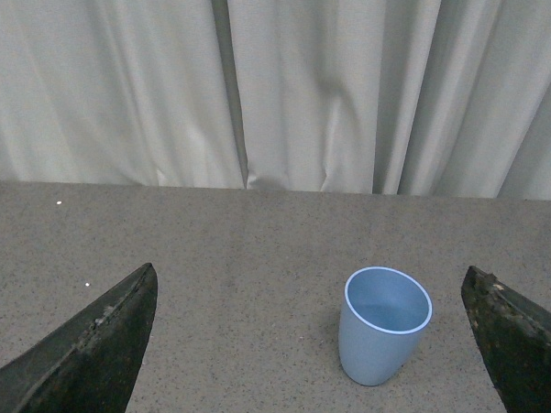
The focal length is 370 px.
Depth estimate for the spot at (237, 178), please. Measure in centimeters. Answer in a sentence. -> The spot at (237, 178) sits 65.9 cm from the camera.
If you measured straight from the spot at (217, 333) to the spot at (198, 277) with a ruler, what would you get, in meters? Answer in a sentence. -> From the spot at (217, 333) to the spot at (198, 277) it is 0.094 m.
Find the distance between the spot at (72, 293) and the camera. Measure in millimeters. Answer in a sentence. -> Relative to the camera, the spot at (72, 293) sits at a depth of 444 mm.
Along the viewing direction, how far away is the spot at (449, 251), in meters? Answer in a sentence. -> The z-distance from the camera to the spot at (449, 251) is 0.568 m.
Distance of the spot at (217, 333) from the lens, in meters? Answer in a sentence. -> The depth of the spot at (217, 333) is 0.410 m.
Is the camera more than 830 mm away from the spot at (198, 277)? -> No.
